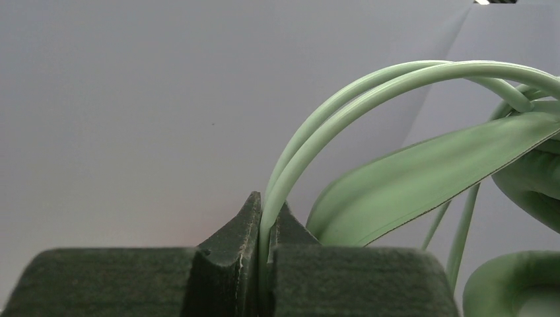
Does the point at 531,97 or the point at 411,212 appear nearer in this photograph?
the point at 411,212

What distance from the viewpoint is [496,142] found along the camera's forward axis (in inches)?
3.97

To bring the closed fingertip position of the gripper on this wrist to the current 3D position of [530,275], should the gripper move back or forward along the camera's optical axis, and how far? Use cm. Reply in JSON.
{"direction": "forward", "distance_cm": 2.1}

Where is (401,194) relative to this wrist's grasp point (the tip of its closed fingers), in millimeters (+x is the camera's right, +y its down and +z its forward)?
(51, -7, -46)

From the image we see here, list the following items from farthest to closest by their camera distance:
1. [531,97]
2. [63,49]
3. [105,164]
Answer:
[105,164] → [63,49] → [531,97]

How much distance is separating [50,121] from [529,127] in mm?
636

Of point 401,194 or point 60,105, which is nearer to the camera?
point 401,194

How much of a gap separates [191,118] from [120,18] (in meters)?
0.209

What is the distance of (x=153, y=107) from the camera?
55.2 centimetres

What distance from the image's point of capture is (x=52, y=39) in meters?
0.442

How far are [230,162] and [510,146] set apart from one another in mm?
621

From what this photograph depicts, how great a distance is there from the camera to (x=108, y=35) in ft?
1.532

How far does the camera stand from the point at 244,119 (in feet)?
2.104

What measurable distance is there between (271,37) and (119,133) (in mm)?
354

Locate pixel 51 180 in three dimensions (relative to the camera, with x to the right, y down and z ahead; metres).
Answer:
(-0.447, 0.036, 0.545)

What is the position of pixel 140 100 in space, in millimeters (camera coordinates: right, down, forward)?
(-268, -116, 537)

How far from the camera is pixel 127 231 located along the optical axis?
2.186ft

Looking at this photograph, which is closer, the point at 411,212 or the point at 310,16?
the point at 411,212

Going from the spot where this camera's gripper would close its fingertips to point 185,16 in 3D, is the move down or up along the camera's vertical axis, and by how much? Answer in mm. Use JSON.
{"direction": "up", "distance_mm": 273}

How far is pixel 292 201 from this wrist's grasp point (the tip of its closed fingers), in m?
0.693

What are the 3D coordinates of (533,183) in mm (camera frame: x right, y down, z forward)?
(127, 11, 143)

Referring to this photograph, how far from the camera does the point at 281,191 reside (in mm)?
107

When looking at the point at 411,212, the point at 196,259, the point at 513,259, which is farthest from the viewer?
the point at 513,259

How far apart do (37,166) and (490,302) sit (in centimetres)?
68.2

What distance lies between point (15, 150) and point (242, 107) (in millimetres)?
413

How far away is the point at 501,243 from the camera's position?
692mm

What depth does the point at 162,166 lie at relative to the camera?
62.2cm
